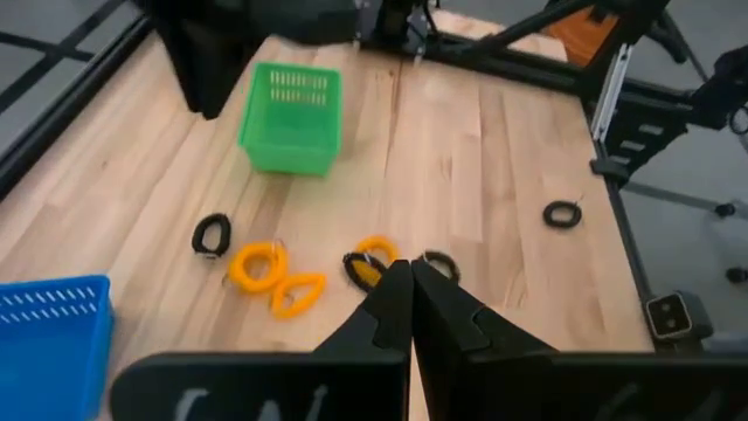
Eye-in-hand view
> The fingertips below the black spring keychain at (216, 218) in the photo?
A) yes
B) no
A
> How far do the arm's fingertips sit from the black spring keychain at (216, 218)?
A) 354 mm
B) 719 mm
A
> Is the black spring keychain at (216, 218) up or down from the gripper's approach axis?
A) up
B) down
B
